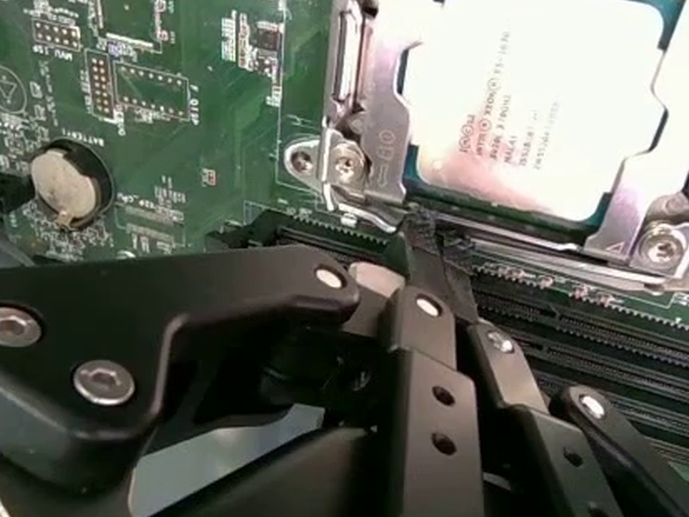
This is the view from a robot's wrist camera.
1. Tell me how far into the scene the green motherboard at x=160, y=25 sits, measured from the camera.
around 155 mm
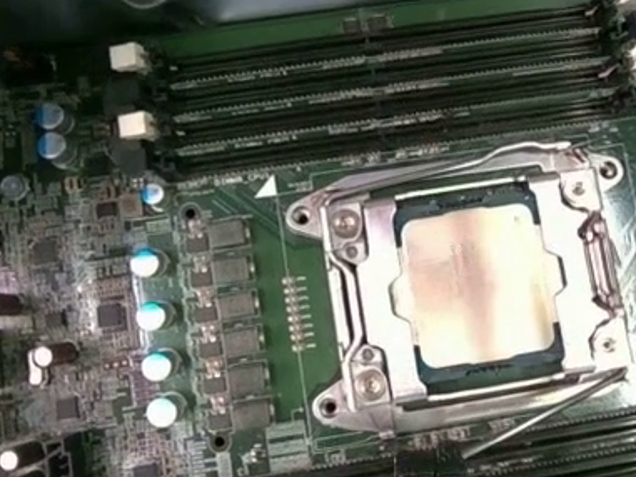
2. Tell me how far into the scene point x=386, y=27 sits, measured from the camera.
around 202 mm
